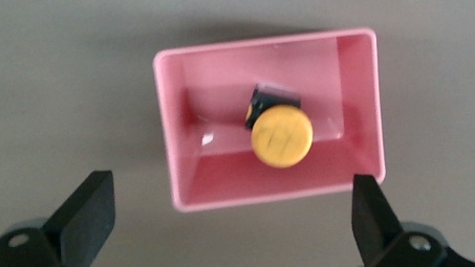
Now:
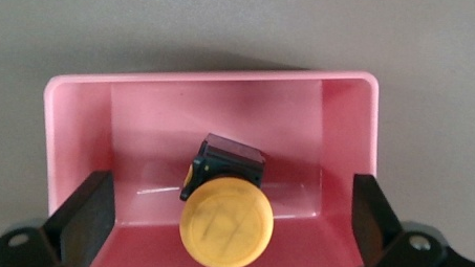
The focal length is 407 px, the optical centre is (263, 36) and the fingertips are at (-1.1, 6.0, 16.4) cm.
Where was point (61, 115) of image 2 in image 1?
[164, 78]
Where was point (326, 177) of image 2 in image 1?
[345, 108]
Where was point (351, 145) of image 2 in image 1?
[361, 83]
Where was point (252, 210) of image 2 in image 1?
[298, 125]
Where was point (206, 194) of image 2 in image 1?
[267, 117]
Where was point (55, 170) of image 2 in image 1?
[166, 116]
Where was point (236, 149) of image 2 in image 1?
[278, 93]
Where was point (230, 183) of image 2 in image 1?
[282, 109]
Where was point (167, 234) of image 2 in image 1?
[234, 156]
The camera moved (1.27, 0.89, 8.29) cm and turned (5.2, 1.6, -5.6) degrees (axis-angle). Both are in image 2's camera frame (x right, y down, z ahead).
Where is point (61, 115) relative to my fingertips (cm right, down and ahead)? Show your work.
In image 1: (164, 78)
Lens distortion: small
With the camera's turn undone = (164, 78) rotated by (-5.2, -1.6, 5.6) degrees = (145, 105)
Parallax in x = 145 − 61 = 84 px
Pixels from centre = 145 − 263 = -118 px
Depth = (focal length × move right − pixels from centre × move ahead) ÷ parallax = (407 × 1.27 − (-118) × 8.29) ÷ 84 = (516.89 − (-978.22)) ÷ 84 = 1495.11 ÷ 84 = 17.8 cm
Right of the camera = (x − centre x) × depth ÷ focal length = (61 − 263) × 17.8 ÷ 407 = -8.8 cm
Down from the camera = (y − centre y) × depth ÷ focal length = (115 − 36) × 17.8 ÷ 407 = 3.5 cm
From the fingertips = (right, down, depth) − fingertips = (-8.8, 3.5, 17.8) − (-1.1, 6.0, 16.4) = (-7.7, -2.5, 1.4) cm
Between the fingers? no
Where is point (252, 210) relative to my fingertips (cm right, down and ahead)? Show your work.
In image 1: (298, 125)
Lens distortion: small
With the camera's turn undone = (298, 125) rotated by (-5.2, -1.6, 5.6) degrees = (276, 167)
Parallax in y = 167 − 210 = -43 px
Pixels from centre = 167 − 36 = 131 px
Depth = (focal length × move down − pixels from centre × move ahead) ÷ parallax = (407 × 0.89 − 131 × 8.29) ÷ (-43) = (362.23 − 1085.99) ÷ (-43) = -723.76 ÷ (-43) = 16.8 cm
Right of the camera = (x − centre x) × depth ÷ focal length = (252 − 263) × 16.8 ÷ 407 = -0.5 cm
Down from the camera = (y − centre y) × depth ÷ focal length = (210 − 36) × 16.8 ÷ 407 = 7.2 cm
From the fingertips = (right, down, depth) − fingertips = (-0.5, 7.2, 16.8) − (-1.1, 6.0, 16.4) = (0.6, 1.2, 0.4) cm
Between the fingers? maybe
